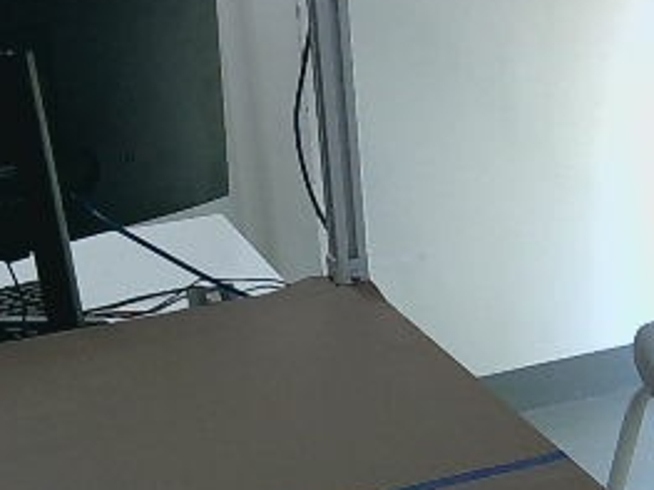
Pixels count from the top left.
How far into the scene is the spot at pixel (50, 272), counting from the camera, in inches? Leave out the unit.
42.7
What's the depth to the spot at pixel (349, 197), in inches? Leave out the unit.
39.8
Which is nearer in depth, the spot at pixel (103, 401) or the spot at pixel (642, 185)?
spot at pixel (103, 401)
